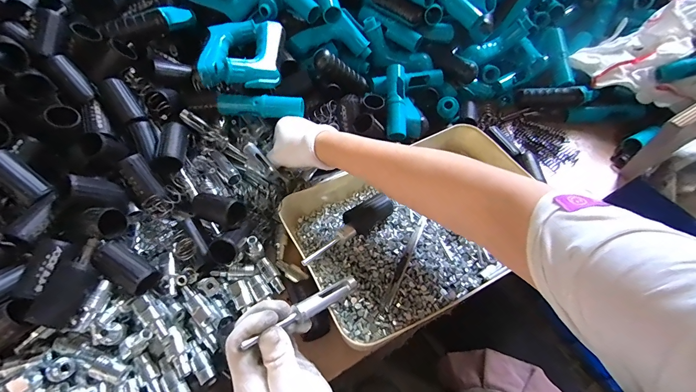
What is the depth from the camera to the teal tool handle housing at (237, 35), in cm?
48.2
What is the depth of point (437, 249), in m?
0.411
